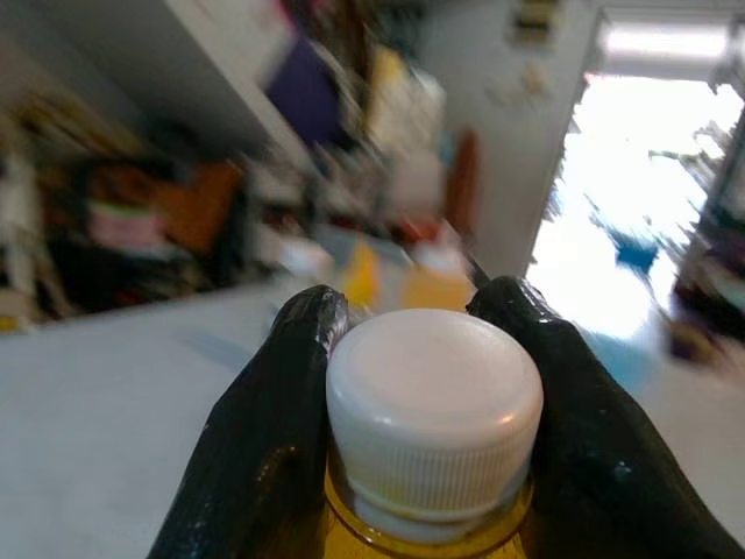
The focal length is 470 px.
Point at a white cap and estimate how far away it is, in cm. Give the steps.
Position in the image: (435, 395)
Endpoints: (332, 425), (537, 425)
Size in pixels = 537 - 332 = 205 px
True size ~ 2.6 cm
Depth = focal length * true size / size in pixels = 470 * 2.6 / 205 = 6.0 cm
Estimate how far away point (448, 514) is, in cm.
5.8
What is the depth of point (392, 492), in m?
0.058
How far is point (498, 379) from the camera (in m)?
0.062
